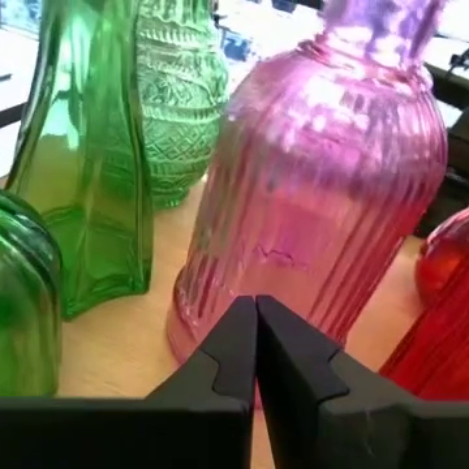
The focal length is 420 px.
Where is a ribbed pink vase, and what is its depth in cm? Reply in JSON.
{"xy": [328, 164], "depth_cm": 9.8}
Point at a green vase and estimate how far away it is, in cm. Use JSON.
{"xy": [80, 176], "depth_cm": 13.6}
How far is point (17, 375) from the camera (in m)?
0.103
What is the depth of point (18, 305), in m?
0.098
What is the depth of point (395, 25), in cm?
9.2
